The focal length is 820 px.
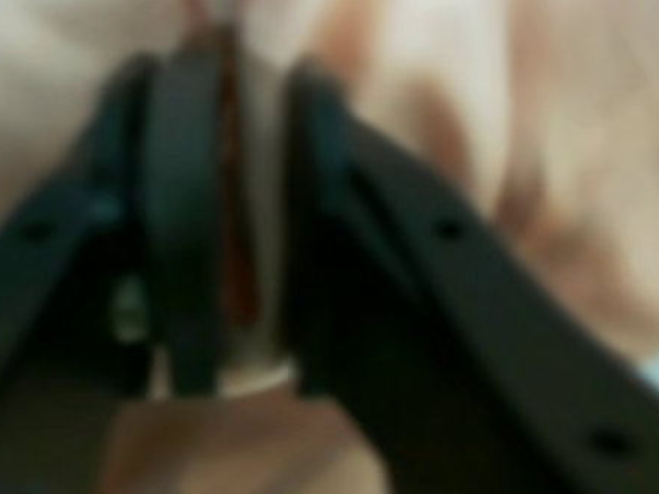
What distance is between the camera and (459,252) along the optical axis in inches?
3.20

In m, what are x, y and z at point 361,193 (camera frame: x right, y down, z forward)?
(0.003, -0.006, 0.092)

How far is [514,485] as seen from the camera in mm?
66

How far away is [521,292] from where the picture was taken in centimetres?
7.7

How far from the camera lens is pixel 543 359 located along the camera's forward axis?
6.9 centimetres

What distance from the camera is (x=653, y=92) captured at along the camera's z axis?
0.418 feet

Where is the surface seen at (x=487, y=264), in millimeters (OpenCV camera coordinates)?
(15, 1, 80)

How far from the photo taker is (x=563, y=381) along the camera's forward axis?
0.220 ft

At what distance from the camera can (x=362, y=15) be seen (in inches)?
4.92

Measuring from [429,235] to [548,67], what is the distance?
6.0 centimetres

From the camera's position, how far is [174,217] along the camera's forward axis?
89 millimetres

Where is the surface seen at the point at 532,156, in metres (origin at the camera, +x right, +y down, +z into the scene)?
(0.032, -0.015, 0.132)

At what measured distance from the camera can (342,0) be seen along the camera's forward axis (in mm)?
125
